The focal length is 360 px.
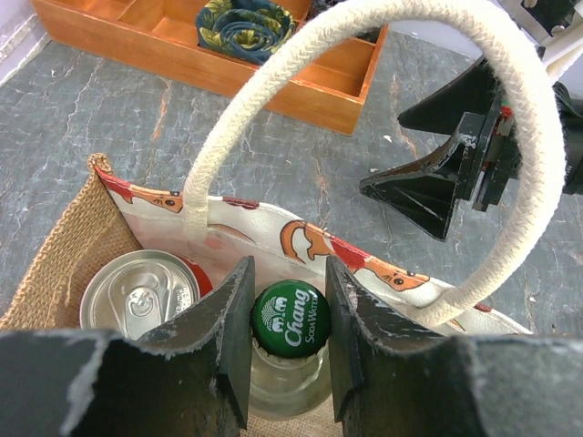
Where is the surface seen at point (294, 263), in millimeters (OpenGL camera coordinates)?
(-1, -22, -172)

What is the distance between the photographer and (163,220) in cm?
16.6

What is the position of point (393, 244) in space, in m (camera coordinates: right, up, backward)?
(0.087, -0.024, -0.323)

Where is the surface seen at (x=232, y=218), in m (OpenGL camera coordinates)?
(-0.029, -0.001, -0.163)

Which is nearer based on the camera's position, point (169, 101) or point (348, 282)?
point (348, 282)

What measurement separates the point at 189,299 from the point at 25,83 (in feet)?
1.107

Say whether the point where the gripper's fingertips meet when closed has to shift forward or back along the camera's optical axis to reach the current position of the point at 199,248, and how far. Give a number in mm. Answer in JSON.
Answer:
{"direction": "forward", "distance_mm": 31}

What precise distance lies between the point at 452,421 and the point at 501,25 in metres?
0.090

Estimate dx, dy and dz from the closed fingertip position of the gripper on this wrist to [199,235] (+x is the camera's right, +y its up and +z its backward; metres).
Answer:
(-0.044, 0.011, -0.019)

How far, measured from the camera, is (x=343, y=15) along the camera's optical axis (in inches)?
3.89

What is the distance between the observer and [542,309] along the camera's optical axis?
31.1 cm

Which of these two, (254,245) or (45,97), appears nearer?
(254,245)

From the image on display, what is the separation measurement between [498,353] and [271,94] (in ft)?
0.345

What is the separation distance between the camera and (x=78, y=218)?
146 mm

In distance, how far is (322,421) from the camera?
71 mm

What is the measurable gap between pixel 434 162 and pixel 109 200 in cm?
18.1

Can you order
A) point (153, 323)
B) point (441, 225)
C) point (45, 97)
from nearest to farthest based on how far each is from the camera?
point (153, 323) → point (441, 225) → point (45, 97)

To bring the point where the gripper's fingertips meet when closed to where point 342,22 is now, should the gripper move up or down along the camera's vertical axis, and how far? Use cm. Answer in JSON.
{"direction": "up", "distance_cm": 7.4}

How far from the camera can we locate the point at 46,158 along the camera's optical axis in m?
0.320

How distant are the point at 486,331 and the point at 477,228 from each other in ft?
0.705

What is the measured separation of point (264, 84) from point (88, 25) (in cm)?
34.1

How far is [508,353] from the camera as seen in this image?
0.033 meters

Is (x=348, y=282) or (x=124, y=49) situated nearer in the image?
(x=348, y=282)

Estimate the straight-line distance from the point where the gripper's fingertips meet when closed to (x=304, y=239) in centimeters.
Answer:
1.6

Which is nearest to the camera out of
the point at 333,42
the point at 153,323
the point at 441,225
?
the point at 333,42

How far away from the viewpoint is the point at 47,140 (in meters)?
0.328

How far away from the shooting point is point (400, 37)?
0.461 m
